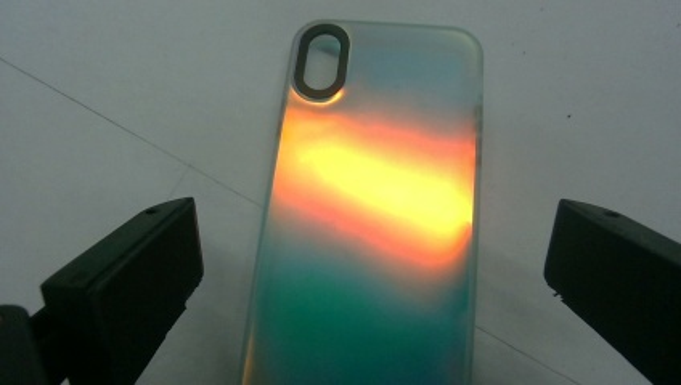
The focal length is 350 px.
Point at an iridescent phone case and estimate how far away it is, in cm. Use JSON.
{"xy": [362, 295], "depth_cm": 12.4}
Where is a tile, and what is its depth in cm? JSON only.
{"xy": [84, 175], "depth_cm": 13.9}
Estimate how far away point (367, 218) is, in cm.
12.9
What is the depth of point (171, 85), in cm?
14.5
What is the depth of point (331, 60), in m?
0.144
